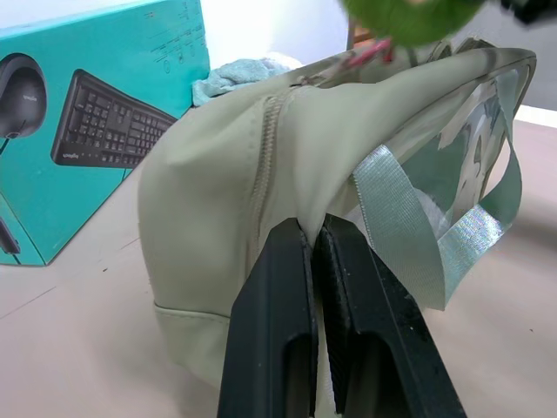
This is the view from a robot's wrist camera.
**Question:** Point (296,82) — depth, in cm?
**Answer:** about 13.5 cm

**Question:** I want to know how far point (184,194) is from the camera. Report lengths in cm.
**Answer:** about 11.9 cm

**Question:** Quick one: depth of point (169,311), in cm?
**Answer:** about 14.0 cm

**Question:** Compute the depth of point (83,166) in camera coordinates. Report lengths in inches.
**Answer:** about 12.4 in

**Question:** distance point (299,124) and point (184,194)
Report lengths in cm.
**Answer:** about 4.6 cm

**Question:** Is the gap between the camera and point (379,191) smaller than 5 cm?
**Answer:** nope

